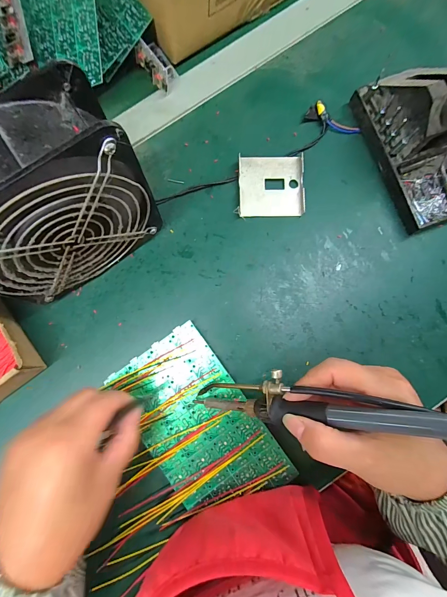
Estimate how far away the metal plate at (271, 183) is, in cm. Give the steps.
Edge pixels: (238, 186), (304, 187)
Actual size ≈ 7.0 cm
Size in pixels = √((304 − 238)² + (187 − 186)²) = 66 px
Focal length ≈ 290 px
Distance = focal length × actual size ÷ size in pixels = 290 × 7.0 ÷ 66 = 30.8 cm
